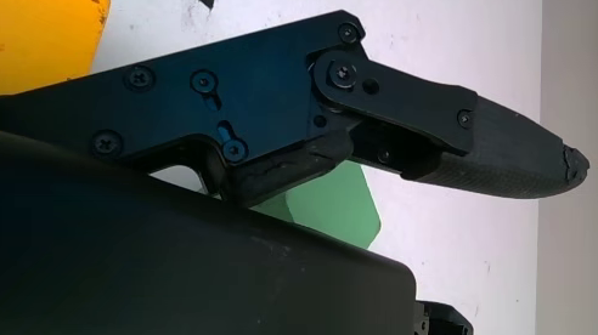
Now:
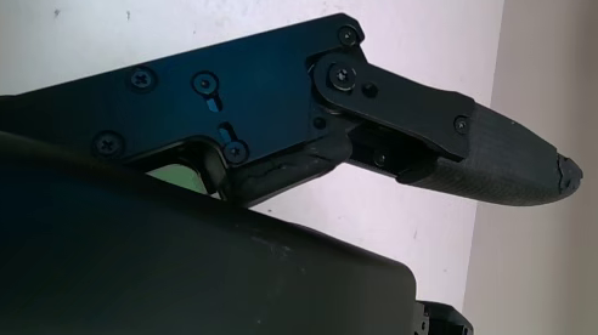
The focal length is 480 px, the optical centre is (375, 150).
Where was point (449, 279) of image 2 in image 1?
[519, 309]
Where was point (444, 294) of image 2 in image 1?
[516, 325]
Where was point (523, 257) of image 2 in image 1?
[582, 274]
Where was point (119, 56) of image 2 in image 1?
hidden
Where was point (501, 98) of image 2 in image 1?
[545, 110]
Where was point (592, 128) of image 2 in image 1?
out of view
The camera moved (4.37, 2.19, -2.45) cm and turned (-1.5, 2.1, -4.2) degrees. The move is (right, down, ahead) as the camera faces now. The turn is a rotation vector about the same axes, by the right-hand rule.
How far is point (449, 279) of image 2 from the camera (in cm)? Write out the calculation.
Match in image 1: (519, 309)
Lens distortion: small
With the camera's turn undone = (519, 309) rotated by (1.5, -2.1, 4.2) degrees = (488, 303)
Disparity in x = 488 − 449 = 39 px
Pixels from centre = 488 − 375 = 113 px
Depth = (focal length × move right − pixels from centre × move ahead) ÷ disparity = (480 × 4.37 − 113 × (-2.45)) ÷ 39 = (2097.6 − (-276.85)) ÷ 39 = 2374.45 ÷ 39 = 60.9 cm
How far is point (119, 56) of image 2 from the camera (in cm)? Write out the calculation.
Match in image 1: hidden, so can't triangulate
Depth ≈ 21.6 cm
